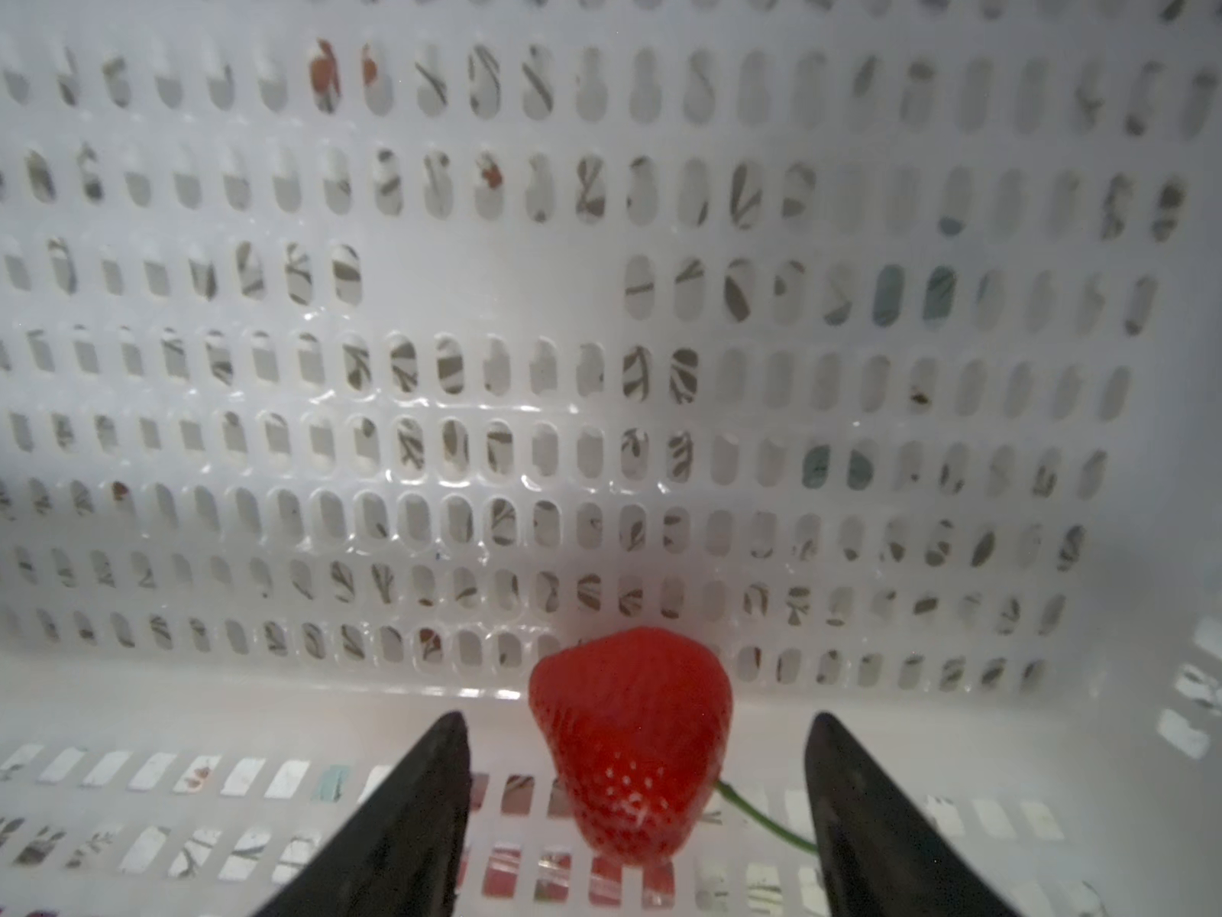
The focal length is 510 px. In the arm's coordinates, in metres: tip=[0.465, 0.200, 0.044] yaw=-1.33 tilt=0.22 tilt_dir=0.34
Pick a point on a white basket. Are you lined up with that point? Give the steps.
White basket: pixel (857, 338)
Where the gripper would land: (650, 642)
Gap right in the image ≈ 0.040 m
Gap up in the image ≈ 0.067 m
Image right, in the arm's axes = (cos(yaw), sin(yaw)) = (cos(-1.33), sin(-1.33)) = (0.238, -0.971)
Image up, in the arm's axes = (-sin(yaw), cos(yaw)) = (0.971, 0.238)
Move = gap right × image right + gap up × image up = 0.040 × (0.238, -0.971) + 0.067 × (0.971, 0.238) = (0.075, -0.023) m
Target = tip + move = (0.465, 0.200) + (0.075, -0.023) = (0.540, 0.177) m
Length of the move = √(0.075² + (-0.023)²) = 0.078 m
Lined up (within 0.02 m)? 0.078 ≥ 0.02, so no
